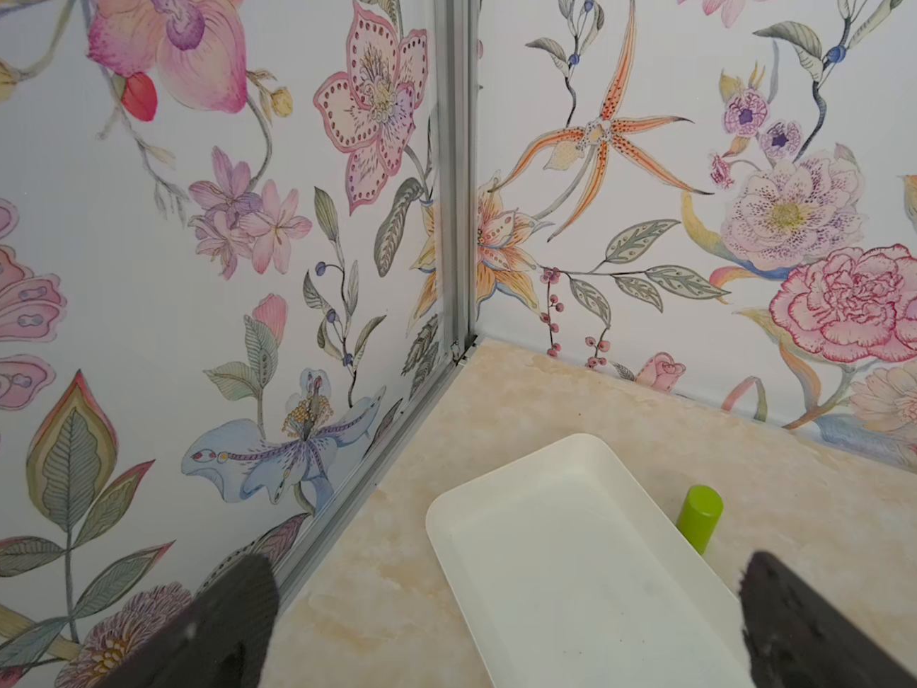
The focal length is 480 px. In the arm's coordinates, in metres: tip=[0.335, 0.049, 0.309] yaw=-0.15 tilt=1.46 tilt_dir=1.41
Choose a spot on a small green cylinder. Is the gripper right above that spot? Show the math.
Small green cylinder: pixel (703, 503)
Where the gripper would land: below the image
Offset right in the image ≈ 0.178 m
Offset up in the image ≈ 0.201 m
Image right, in the arm's axes = (cos(yaw), sin(yaw)) = (cos(-0.15), sin(-0.15)) = (0.989, -0.149)
Image up, in the arm's axes = (-sin(yaw), cos(yaw)) = (0.149, 0.989)
Move = offset right × image right + offset up × image up = 0.178 × (0.989, -0.149) + 0.201 × (0.149, 0.989) = (0.206, 0.172) m
Target = tip + move = (0.335, 0.049) + (0.206, 0.172) = (0.541, 0.221) m
Length of the move = √(0.206² + 0.172²) = 0.268 m
Lined up (within 0.02 m)? 0.268 ≥ 0.02, so no
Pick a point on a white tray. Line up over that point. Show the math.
White tray: pixel (604, 621)
Where the gripper would land: below the image
Offset right in the image ≈ 0.092 m
Offset up in the image ≈ 0.138 m
Image right, in the arm's axes = (cos(yaw), sin(yaw)) = (cos(-0.15), sin(-0.15)) = (0.989, -0.149)
Image up, in the arm's axes = (-sin(yaw), cos(yaw)) = (0.149, 0.989)
Move = offset right × image right + offset up × image up = 0.092 × (0.989, -0.149) + 0.138 × (0.149, 0.989) = (0.112, 0.123) m
Target = tip + move = (0.335, 0.049) + (0.112, 0.123) = (0.447, 0.172) m
Length of the move = √(0.112² + 0.123²) = 0.166 m
Lined up already (within 0.02 m)? 0.166 ≥ 0.02, so no
